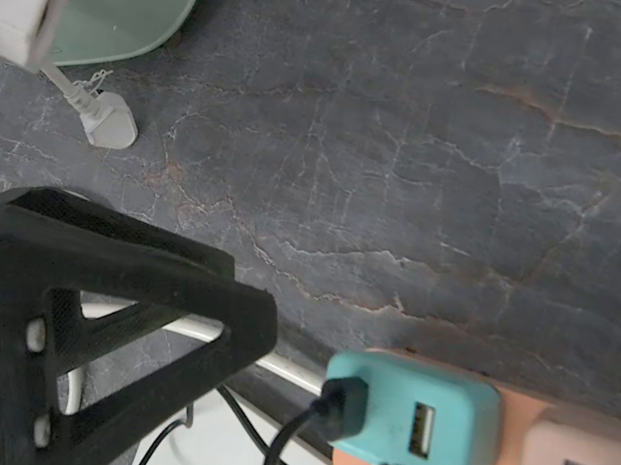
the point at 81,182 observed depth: 34.0 cm
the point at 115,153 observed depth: 33.1 cm
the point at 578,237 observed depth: 21.7 cm
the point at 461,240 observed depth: 23.2 cm
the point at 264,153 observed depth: 28.0 cm
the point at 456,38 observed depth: 24.9 cm
